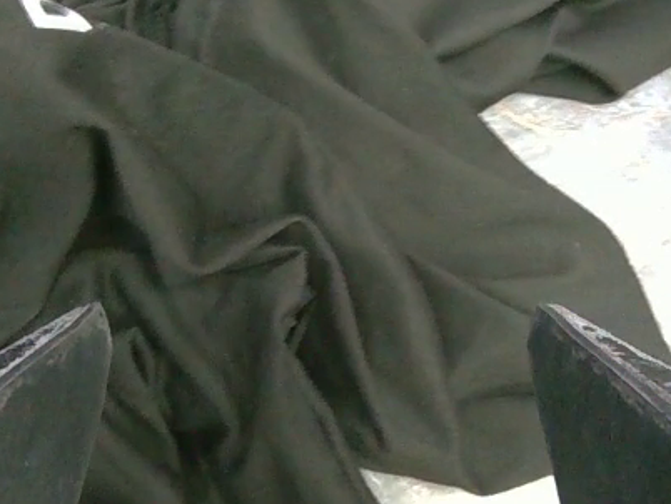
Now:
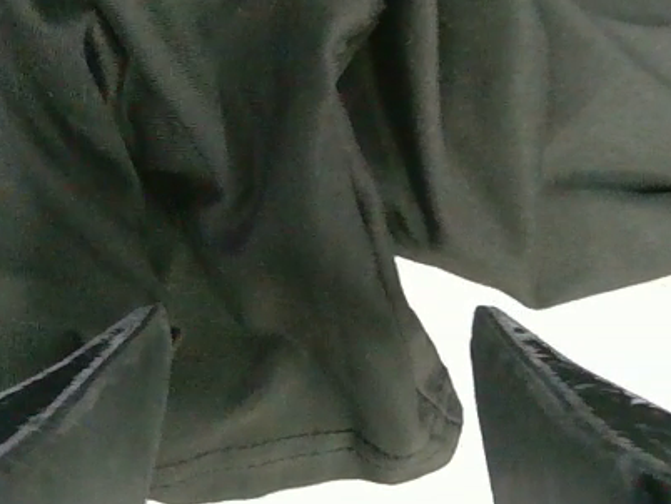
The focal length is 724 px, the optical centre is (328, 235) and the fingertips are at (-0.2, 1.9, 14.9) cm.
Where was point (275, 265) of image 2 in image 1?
[270, 476]
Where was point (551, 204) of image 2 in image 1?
[472, 410]
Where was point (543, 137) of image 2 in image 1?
[444, 361]
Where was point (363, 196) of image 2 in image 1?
[320, 415]
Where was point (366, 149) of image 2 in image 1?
[321, 386]
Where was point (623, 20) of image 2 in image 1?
[489, 278]
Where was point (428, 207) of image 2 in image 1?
[371, 420]
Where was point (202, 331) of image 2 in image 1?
out of view
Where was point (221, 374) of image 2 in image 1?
out of view
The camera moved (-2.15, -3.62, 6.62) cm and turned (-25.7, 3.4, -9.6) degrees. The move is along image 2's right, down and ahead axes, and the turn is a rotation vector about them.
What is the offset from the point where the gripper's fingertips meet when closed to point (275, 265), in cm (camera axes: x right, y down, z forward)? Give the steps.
Match in image 1: (270, 476)
Lens distortion: small
Without the rotation = (270, 476) rotated by (25.7, -3.4, 9.6) degrees = (218, 128)
Parallax in y = 128 - 265 = -137 px
Pixels from centre = 128 - 235 = -107 px
Depth = (focal length * move down - pixels from centre * move ahead) / parallax = (724 * (-3.62) - (-107) * 6.62) / (-137) = (-2620.88 - (-708.34)) / (-137) = -1912.54 / (-137) = 14.0 cm
Right of the camera = (x - centre x) * depth / focal length = (275 - 328) * 14.0 / 724 = -1.0 cm
Down from the camera = (y - centre y) * depth / focal length = (265 - 235) * 14.0 / 724 = 0.6 cm
From the fingertips = (right, down, depth) - fingertips = (-1.0, 0.6, 14.0) - (-0.2, 1.9, 14.9) = (-0.8, -1.3, -0.9) cm
Between the fingers? maybe
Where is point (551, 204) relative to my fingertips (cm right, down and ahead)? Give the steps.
Match in image 1: (472, 410)
Lens distortion: small
Without the rotation = (472, 410) rotated by (25.7, -3.4, 9.6) degrees = (423, 99)
Parallax in x = 423 - 551 = -128 px
Pixels from centre = 423 - 328 = 95 px
Depth = (focal length * move right - pixels from centre * move ahead) / parallax = (724 * (-2.15) - 95 * 6.62) / (-128) = (-1556.6 - 628.9) / (-128) = -2185.5 / (-128) = 17.1 cm
Right of the camera = (x - centre x) * depth / focal length = (551 - 328) * 17.1 / 724 = 5.3 cm
Down from the camera = (y - centre y) * depth / focal length = (204 - 235) * 17.1 / 724 = -0.7 cm
From the fingertips = (right, down, depth) - fingertips = (5.3, -0.7, 17.1) - (-0.2, 1.9, 14.9) = (5.5, -2.6, 2.2) cm
Between the fingers? no
